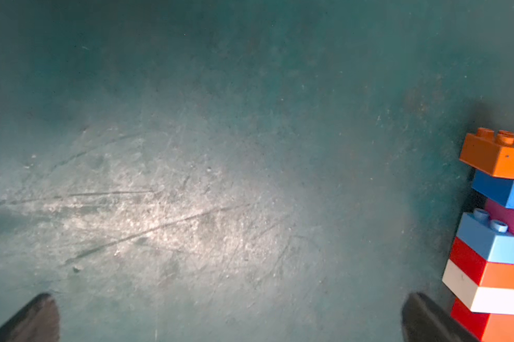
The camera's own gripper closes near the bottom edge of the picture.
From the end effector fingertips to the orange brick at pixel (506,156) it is 8.6 inches.
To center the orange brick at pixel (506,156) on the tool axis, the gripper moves 6.9 inches to the right and 1.2 inches down.
